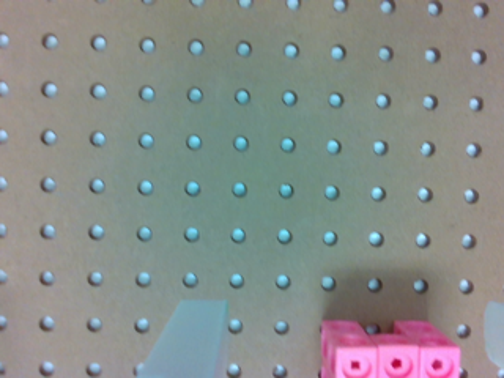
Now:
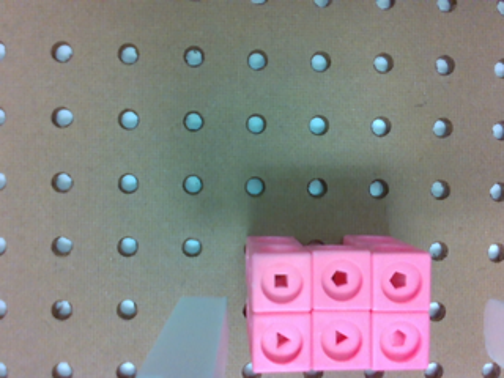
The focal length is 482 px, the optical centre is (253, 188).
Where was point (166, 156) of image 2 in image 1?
[264, 261]
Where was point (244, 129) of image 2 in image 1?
[321, 242]
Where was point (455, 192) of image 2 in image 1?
[477, 289]
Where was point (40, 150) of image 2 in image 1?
[175, 257]
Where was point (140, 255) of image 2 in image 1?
[244, 333]
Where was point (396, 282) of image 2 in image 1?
[435, 366]
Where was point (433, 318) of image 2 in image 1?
out of view
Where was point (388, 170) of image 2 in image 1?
[427, 273]
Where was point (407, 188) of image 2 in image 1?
[441, 286]
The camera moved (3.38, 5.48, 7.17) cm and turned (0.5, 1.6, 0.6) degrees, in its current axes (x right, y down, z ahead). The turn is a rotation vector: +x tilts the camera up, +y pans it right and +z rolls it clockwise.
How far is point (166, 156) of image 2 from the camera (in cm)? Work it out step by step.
In image 1: (264, 261)
Lens distortion: small
Corrected for the turn = (264, 261) rotated by (-0.5, -1.6, -0.6) degrees = (251, 265)
Parallax in y = 265 - 156 = 109 px
Pixels from centre = 265 - 188 = 77 px
Depth = (focal length * move down - pixels from centre * move ahead) / parallax = (482 * 5.48 - 77 * 7.17) / 109 = (2641.36 - 552.09) / 109 = 2089.27 / 109 = 19.2 cm
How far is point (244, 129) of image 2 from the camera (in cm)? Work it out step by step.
In image 1: (321, 242)
Lens distortion: small
Corrected for the turn = (321, 242) rotated by (-0.5, -1.6, -0.6) degrees = (308, 245)
Parallax in y = 245 - 129 = 116 px
Pixels from centre = 245 - 188 = 57 px
Depth = (focal length * move down - pixels from centre * move ahead) / parallax = (482 * 5.48 - 57 * 7.17) / 116 = (2641.36 - 408.69) / 116 = 2232.67 / 116 = 19.2 cm
